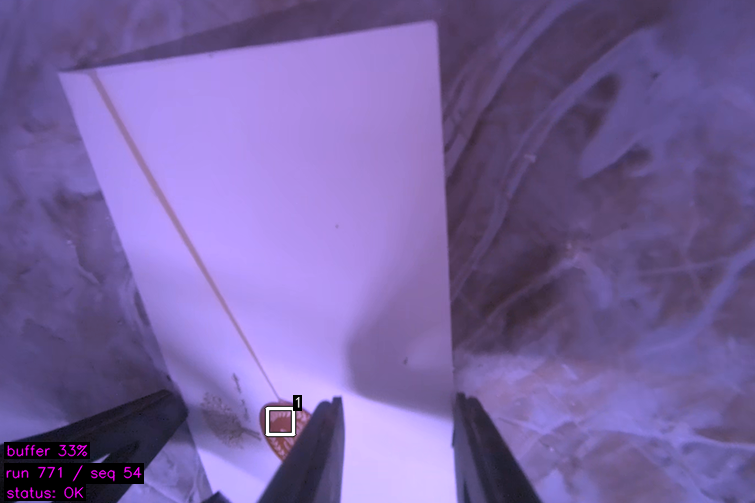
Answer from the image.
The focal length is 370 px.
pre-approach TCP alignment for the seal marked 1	left 4.2 cm; down 3.4 cm
